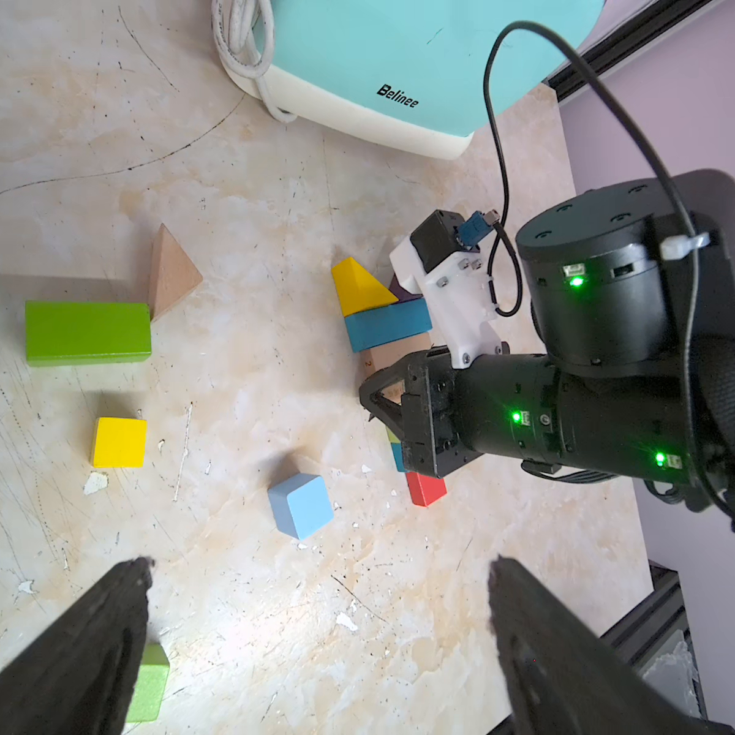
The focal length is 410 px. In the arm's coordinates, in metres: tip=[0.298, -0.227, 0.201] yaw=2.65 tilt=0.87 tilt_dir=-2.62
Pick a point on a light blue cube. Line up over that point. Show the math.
Light blue cube: at (301, 503)
Spot straight below the gripper: (149, 506)
Error right in the picture ≈ 0.089 m
Error up in the picture ≈ -0.001 m
Picture right, in the arm's axes = (cos(yaw), sin(yaw)) = (cos(2.65), sin(2.65)) = (-0.882, 0.472)
Picture up, in the arm's axes = (-sin(yaw), cos(yaw)) = (-0.472, -0.882)
Move = error right × picture right + error up × picture up = 0.089 × (-0.882, 0.472) + (-0.001) × (-0.472, -0.882) = (-0.078, 0.043) m
New position = tip + move = (0.298, -0.227) + (-0.078, 0.043) = (0.220, -0.184) m
Length of the move = √((-0.078)² + 0.043²) = 0.089 m
Already lined up (within 0.02 m)? 0.089 ≥ 0.02, so no
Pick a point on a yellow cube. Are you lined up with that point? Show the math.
Yellow cube: at (120, 435)
Spot straight below the gripper: (149, 506)
Error right in the picture ≈ -0.024 m
Error up in the picture ≈ 0.038 m
Picture right, in the arm's axes = (cos(yaw), sin(yaw)) = (cos(2.65), sin(2.65)) = (-0.882, 0.472)
Picture up, in the arm's axes = (-sin(yaw), cos(yaw)) = (-0.472, -0.882)
Move = error right × picture right + error up × picture up = -0.024 × (-0.882, 0.472) + 0.038 × (-0.472, -0.882) = (0.003, -0.045) m
New position = tip + move = (0.298, -0.227) + (0.003, -0.045) = (0.301, -0.272) m
Length of the move = √(0.003² + (-0.045)²) = 0.045 m
Lined up (within 0.02 m)? 0.045 ≥ 0.02, so no
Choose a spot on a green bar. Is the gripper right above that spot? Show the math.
Green bar: at (71, 332)
Spot straight below the gripper: (149, 506)
Error right in the picture ≈ -0.053 m
Error up in the picture ≈ 0.087 m
Picture right, in the arm's axes = (cos(yaw), sin(yaw)) = (cos(2.65), sin(2.65)) = (-0.882, 0.472)
Picture up, in the arm's axes = (-sin(yaw), cos(yaw)) = (-0.472, -0.882)
Move = error right × picture right + error up × picture up = -0.053 × (-0.882, 0.472) + 0.087 × (-0.472, -0.882) = (0.006, -0.102) m
New position = tip + move = (0.298, -0.227) + (0.006, -0.102) = (0.304, -0.329) m
Length of the move = √(0.006² + (-0.102)²) = 0.102 m
Lined up (within 0.02 m)? 0.102 ≥ 0.02, so no
